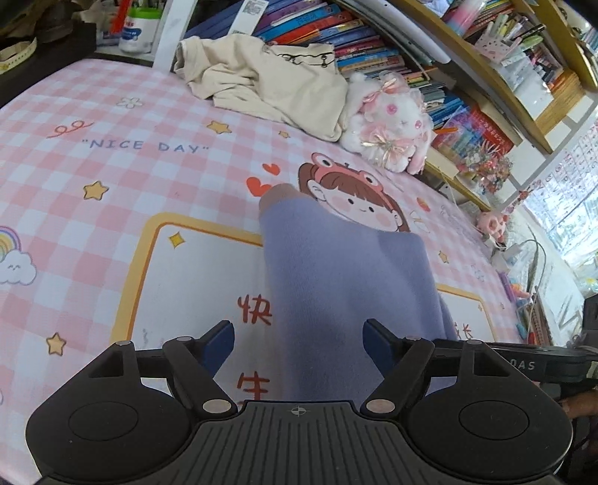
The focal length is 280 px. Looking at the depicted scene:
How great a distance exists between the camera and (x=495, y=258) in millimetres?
557

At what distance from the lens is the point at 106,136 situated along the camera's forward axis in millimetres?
240

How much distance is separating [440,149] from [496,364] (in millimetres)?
684

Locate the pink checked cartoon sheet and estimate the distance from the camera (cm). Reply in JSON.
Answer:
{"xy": [111, 168], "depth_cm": 22.1}

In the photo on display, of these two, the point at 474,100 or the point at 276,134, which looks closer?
the point at 276,134

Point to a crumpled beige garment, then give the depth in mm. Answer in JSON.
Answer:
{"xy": [269, 82], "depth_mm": 393}

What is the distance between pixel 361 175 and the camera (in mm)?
448

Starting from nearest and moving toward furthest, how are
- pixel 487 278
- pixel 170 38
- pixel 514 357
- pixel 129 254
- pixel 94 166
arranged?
1. pixel 514 357
2. pixel 129 254
3. pixel 94 166
4. pixel 170 38
5. pixel 487 278

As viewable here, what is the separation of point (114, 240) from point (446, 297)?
0.40m

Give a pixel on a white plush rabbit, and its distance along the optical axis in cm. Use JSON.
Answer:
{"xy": [388, 123], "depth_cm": 43.5}

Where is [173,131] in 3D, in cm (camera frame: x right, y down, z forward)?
(-15.7, -15.6, 29.4)

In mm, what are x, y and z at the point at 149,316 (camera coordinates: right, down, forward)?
(-104, 40, 170)

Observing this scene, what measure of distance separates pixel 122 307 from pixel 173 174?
0.15 m

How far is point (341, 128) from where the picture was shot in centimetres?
45.8

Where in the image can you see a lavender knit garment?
(344, 269)

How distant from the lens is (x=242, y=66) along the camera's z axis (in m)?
0.38

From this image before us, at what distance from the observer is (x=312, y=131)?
443mm

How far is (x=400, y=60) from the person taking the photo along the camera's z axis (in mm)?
466

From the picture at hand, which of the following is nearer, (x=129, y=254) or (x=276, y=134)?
(x=129, y=254)

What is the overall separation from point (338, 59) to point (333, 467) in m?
0.61

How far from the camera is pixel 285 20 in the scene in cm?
39.3
